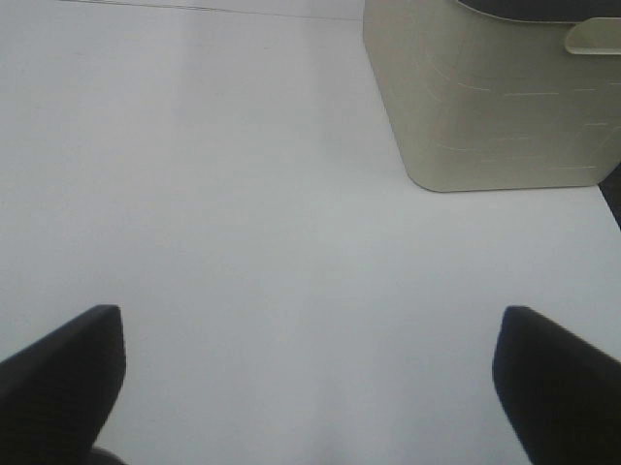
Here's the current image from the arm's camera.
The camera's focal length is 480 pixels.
The point at (58, 51) nearer to the lens than the beige bin at (484, 96)?
Options: Yes | No
Answer: No
The point at (48, 124) nearer to the lens than the point at (580, 390)?
Options: No | Yes
Answer: No
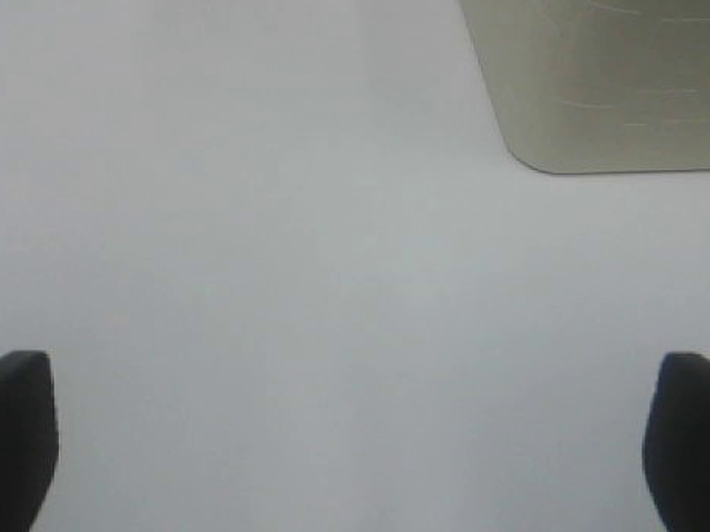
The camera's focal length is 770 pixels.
The point at (228, 432) nearer to the lens than the point at (153, 121)?
Options: Yes | No
Answer: Yes
The point at (105, 147) nearer to the lens than the point at (70, 387)?
Options: No | Yes
Answer: No
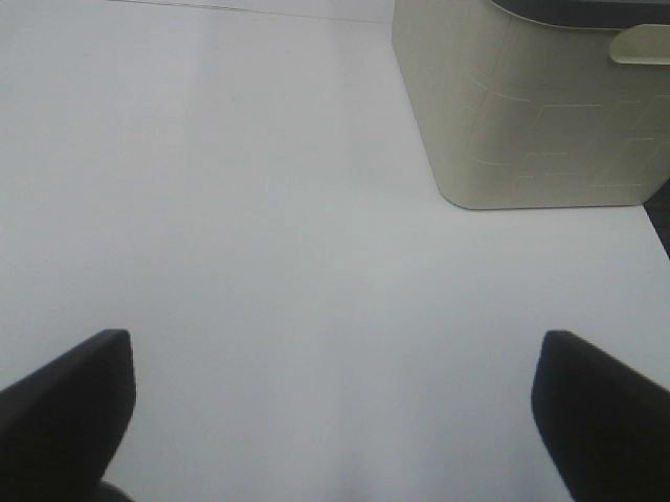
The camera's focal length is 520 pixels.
The point at (31, 390) nearer to the lens than the point at (242, 409)?
Options: Yes | No
Answer: Yes
The cream bin at (534, 105) nearer to the lens than the point at (38, 188)?
Options: No | Yes
Answer: Yes
